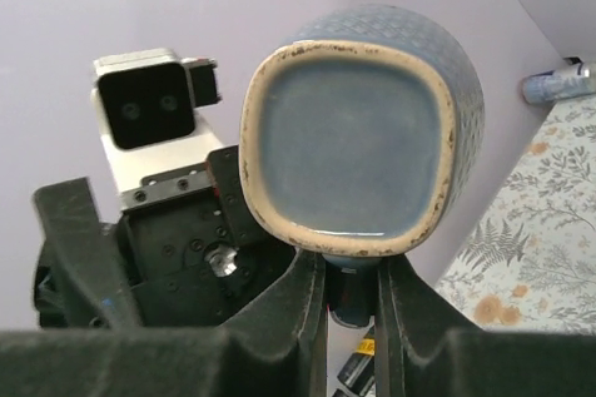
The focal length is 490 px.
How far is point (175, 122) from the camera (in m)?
0.248
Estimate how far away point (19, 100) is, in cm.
57.7
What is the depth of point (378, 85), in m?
0.093
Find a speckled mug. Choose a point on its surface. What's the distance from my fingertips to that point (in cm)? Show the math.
Where the fingertips would meet: pixel (355, 244), depth ≈ 14.9 cm
Speckled mug: pixel (363, 112), depth ≈ 9.4 cm
Ahead = object depth − fingertip depth = 9.4 − 14.9 = -5.5 cm
Right of the fingertips ≈ 0.2 cm
Down from the fingertips ≈ -3.2 cm
Straight-line distance = √(ahead² + right² + down²) = √((-5.5)² + 0.2² + (-3.2)²) = 6.4 cm
